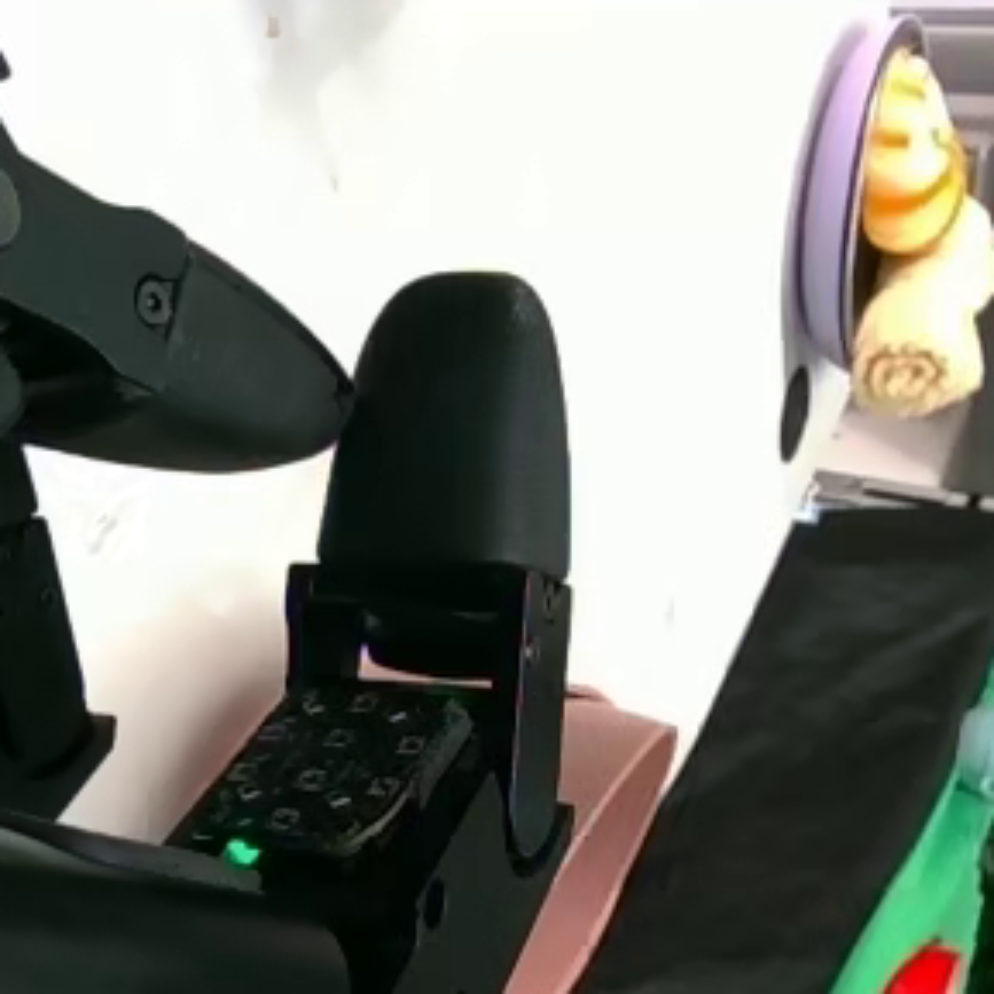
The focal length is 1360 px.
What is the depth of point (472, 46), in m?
0.398
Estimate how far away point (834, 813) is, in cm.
92.0
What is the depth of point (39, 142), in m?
0.262
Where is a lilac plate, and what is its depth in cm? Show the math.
Location: (837, 269)
Edge pixels: (815, 349), (882, 23)
Apparent span = √((882 − 815)² + (349 − 23)²) = 333 px
Actual span ≈ 16.5 cm
Distance from the camera = focal length × actual span ÷ apparent span = 1360 × 16.5 ÷ 333 = 67.4 cm
